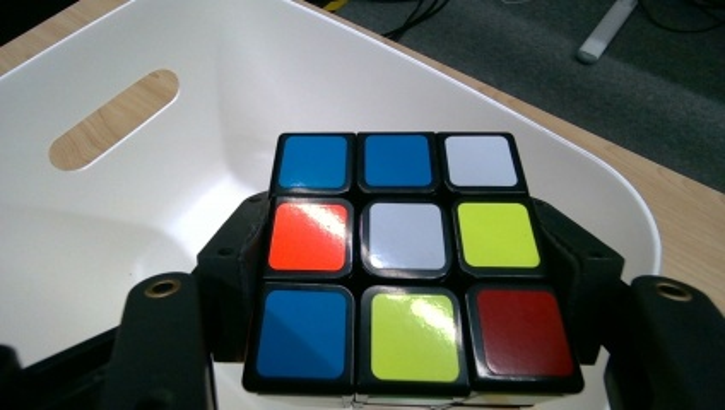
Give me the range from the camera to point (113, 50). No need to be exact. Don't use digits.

Eight inches.

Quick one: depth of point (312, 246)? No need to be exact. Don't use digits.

Three inches.

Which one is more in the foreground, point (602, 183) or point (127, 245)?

Point (602, 183).

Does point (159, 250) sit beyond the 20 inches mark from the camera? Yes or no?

No.

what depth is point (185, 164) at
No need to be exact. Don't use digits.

Eleven inches.

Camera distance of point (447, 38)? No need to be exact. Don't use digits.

Fifty-three inches.

